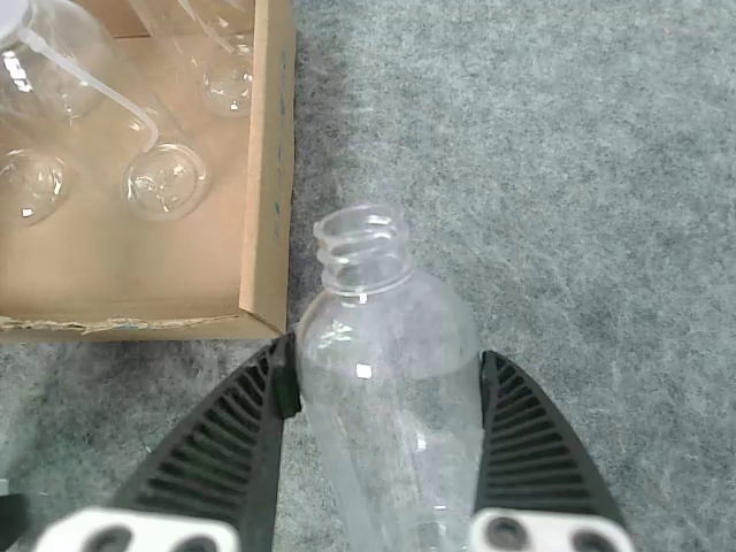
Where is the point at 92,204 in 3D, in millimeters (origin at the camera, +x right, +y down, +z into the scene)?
(-142, -36, 258)

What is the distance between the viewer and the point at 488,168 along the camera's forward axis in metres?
0.243

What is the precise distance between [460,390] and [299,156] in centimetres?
16.5

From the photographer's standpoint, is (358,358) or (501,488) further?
(358,358)

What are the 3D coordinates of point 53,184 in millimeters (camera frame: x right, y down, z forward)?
(-163, -46, 260)

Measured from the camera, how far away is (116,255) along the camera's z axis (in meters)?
0.251

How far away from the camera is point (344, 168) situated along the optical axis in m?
0.249

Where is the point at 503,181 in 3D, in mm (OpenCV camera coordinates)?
(58, -45, 241)

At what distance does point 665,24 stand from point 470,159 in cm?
12.7

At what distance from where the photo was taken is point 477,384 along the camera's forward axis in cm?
12.9

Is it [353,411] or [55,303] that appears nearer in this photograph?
[353,411]

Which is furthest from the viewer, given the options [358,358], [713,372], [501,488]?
[713,372]

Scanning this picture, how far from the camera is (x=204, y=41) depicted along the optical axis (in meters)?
0.279

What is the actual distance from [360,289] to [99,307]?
6.86 inches

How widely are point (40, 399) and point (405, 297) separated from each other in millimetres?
187

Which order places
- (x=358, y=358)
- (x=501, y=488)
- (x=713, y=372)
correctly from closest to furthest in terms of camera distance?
(x=501, y=488), (x=358, y=358), (x=713, y=372)

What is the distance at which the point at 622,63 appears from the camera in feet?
0.844

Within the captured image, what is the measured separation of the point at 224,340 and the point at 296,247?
2.05 inches

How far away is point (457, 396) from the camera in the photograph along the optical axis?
4.94 inches

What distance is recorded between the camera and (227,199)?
0.828 ft

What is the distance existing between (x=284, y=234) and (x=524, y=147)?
0.392 feet

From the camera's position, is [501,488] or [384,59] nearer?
[501,488]

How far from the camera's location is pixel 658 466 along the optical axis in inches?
7.90
